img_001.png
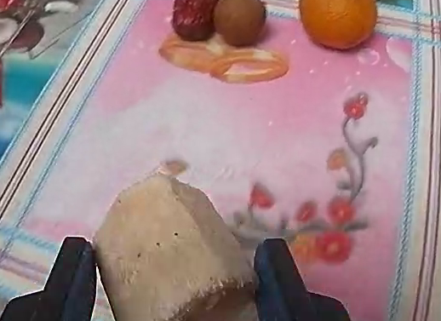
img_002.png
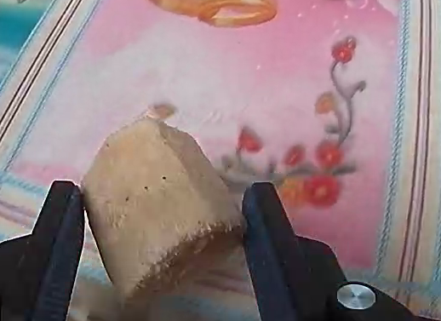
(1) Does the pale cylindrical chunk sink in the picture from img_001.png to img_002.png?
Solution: No
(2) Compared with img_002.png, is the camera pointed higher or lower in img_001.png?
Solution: Higher
